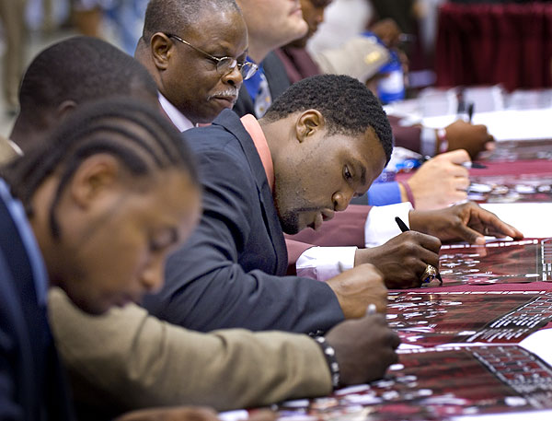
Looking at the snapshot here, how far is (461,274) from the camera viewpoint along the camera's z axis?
3906mm

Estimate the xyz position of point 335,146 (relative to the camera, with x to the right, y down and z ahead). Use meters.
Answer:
(0.11, -0.12, 3.42)

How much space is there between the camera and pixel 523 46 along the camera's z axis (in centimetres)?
1035

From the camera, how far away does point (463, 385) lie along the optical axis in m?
2.54

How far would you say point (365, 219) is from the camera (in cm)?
449

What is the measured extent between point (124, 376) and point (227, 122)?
111 cm

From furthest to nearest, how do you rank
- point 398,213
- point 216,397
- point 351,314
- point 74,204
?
point 398,213, point 351,314, point 216,397, point 74,204

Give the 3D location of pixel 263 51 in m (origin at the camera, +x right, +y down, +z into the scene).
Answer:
(-0.04, -0.50, 5.80)

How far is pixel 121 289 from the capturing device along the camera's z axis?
203cm

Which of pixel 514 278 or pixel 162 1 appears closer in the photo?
pixel 514 278

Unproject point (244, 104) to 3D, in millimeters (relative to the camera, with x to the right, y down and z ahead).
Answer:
(-95, -317, 5523)

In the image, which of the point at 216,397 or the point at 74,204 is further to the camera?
the point at 216,397

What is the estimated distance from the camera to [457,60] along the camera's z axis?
421 inches

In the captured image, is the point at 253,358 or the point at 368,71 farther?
the point at 368,71

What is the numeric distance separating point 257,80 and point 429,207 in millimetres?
1087

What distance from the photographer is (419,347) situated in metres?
2.91

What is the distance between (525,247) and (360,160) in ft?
3.36

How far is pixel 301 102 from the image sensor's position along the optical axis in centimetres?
359

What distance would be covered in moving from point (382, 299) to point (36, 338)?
37.7 inches

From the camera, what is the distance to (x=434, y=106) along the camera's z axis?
314 inches

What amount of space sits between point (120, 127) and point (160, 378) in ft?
1.46

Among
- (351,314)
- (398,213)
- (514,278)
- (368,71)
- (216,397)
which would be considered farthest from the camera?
(368,71)

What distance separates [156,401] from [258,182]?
97 cm
